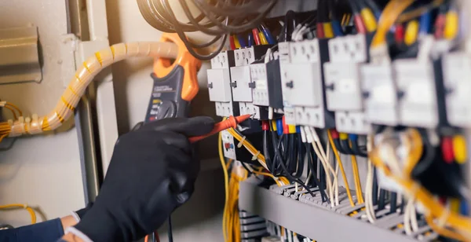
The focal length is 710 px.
the orange clamp meter - width - 76 millimeters
